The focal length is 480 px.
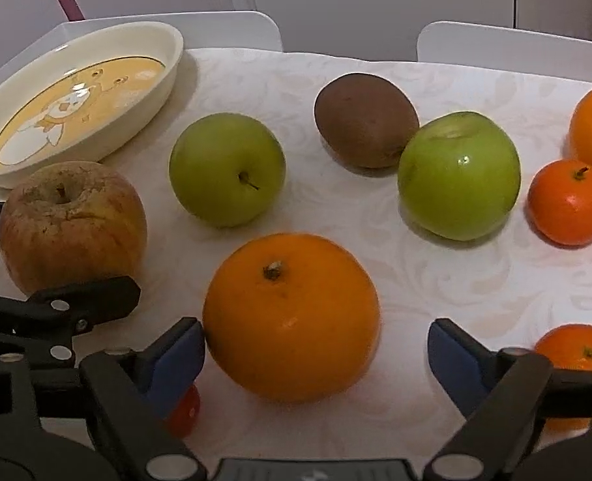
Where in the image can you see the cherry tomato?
(184, 409)

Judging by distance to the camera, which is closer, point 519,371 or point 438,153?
point 519,371

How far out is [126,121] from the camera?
28.4cm

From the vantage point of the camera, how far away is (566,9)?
3.027 ft

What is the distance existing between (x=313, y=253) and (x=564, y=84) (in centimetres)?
20.7

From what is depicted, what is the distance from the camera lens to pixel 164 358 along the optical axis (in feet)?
0.380

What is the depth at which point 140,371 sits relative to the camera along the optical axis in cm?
10.6

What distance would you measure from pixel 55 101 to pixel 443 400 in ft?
1.261

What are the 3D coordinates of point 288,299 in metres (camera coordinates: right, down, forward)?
(-0.002, 0.018, 0.147)

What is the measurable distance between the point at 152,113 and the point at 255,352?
0.709ft

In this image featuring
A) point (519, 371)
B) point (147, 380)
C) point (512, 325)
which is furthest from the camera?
point (512, 325)

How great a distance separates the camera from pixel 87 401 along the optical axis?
0.279 ft

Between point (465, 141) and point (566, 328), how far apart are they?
82 millimetres

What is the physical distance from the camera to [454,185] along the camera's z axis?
0.180m

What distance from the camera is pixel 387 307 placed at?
193mm

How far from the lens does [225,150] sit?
21.1 centimetres

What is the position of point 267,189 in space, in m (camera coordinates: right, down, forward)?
(-0.013, -0.023, 0.222)

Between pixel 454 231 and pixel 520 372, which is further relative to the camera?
pixel 454 231
